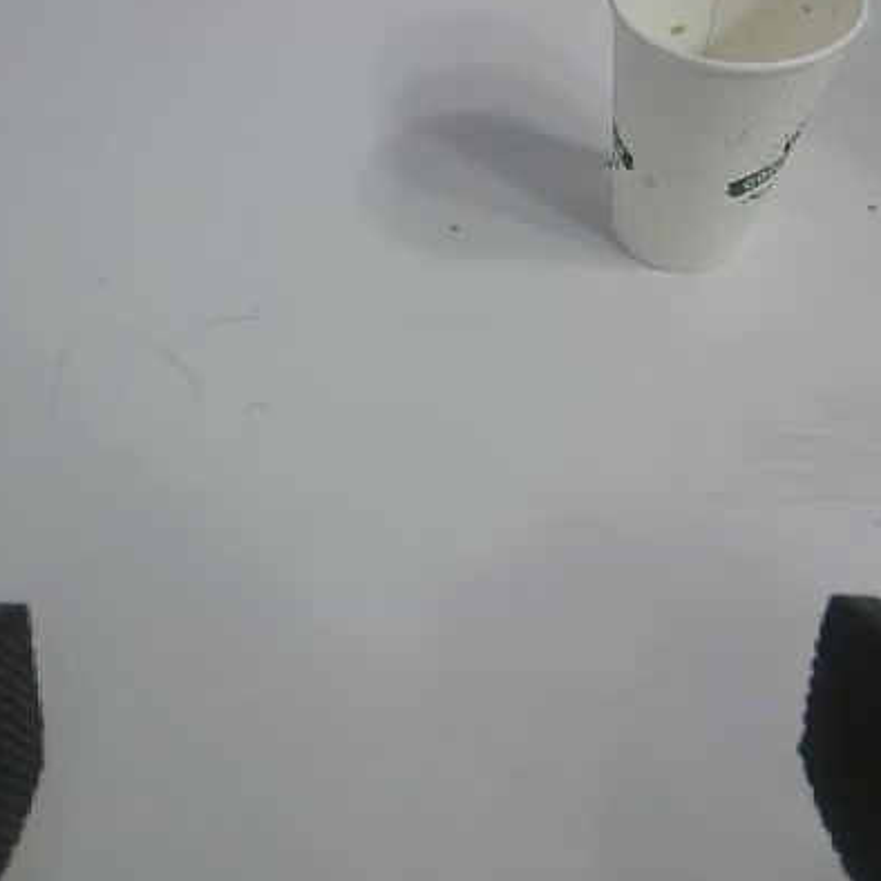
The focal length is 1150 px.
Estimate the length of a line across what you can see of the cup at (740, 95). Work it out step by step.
Actual size ≈ 7.2 cm
Opposite edges: (616, 95), (819, 95)
Size in pixels = 819 − 616 = 203 px
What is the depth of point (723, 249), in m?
0.488
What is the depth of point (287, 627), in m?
0.402
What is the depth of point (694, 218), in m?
0.466
